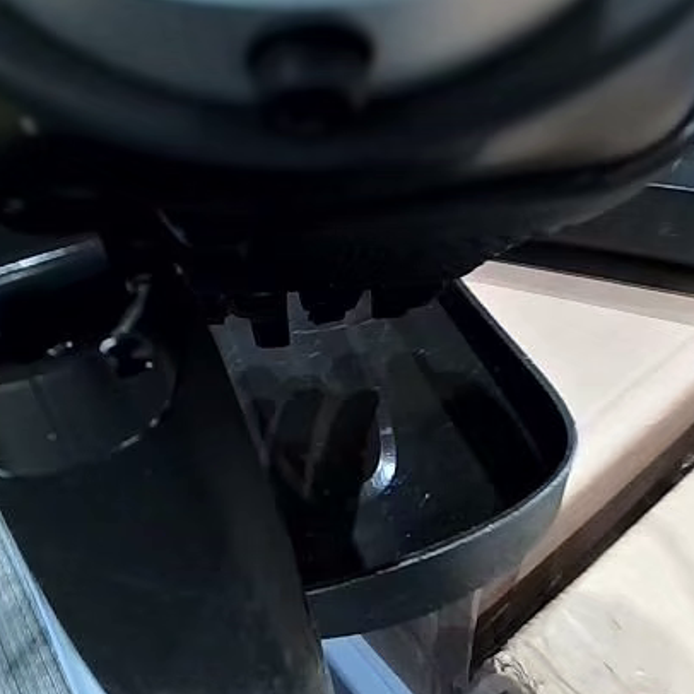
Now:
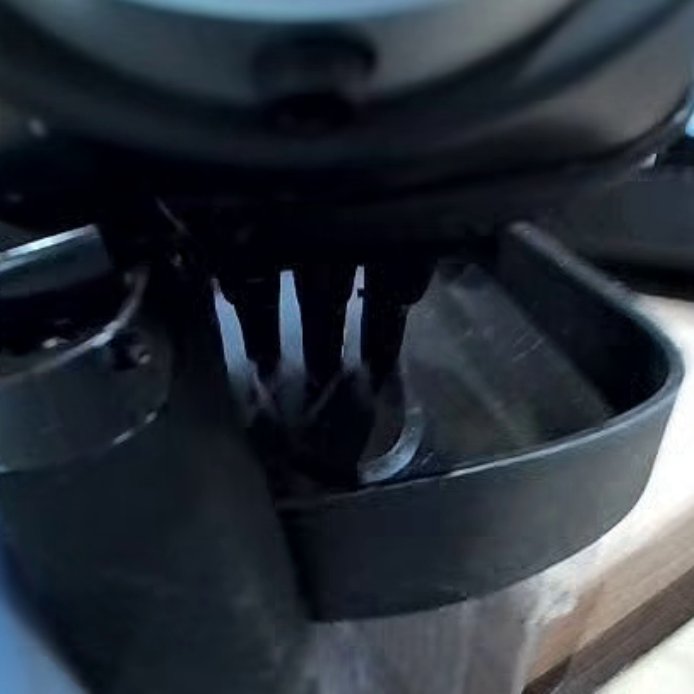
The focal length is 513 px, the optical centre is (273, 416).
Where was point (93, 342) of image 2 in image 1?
on the gripper
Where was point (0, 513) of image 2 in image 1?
on the gripper
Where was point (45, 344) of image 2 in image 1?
on the gripper
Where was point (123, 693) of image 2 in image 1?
on the gripper
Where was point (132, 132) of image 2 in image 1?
on the gripper
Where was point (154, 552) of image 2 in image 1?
on the gripper
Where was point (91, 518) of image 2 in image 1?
on the gripper
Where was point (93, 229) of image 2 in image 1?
on the gripper
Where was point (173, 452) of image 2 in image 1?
on the gripper
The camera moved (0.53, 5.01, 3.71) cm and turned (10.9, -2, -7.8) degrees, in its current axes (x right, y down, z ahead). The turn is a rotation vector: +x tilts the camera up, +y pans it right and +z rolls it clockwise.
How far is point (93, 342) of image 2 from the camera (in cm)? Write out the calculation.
Match in image 1: it moves with the camera, so can't triangulate
Depth ≈ 5.2 cm
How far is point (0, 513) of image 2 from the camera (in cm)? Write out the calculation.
Match in image 1: it moves with the camera, so can't triangulate
Depth ≈ 6.1 cm
